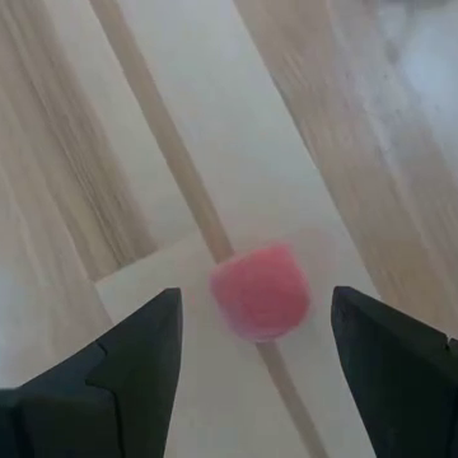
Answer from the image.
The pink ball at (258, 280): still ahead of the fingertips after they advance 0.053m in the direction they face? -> No.
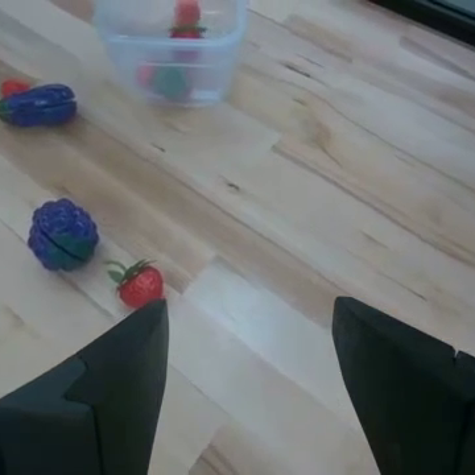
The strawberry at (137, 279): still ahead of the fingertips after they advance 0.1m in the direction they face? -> Yes.
